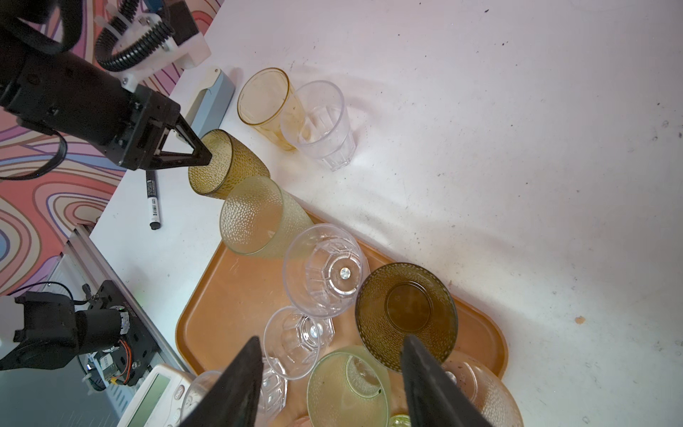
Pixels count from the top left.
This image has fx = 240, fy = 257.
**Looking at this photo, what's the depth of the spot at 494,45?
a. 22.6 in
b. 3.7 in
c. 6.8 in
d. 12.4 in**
d. 12.4 in

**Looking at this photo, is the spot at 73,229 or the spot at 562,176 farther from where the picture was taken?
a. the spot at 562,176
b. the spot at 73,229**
b. the spot at 73,229

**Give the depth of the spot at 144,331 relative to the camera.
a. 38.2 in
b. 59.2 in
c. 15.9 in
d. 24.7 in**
c. 15.9 in

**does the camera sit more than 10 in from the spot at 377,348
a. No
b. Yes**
a. No

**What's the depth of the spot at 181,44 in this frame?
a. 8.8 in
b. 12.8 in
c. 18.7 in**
a. 8.8 in

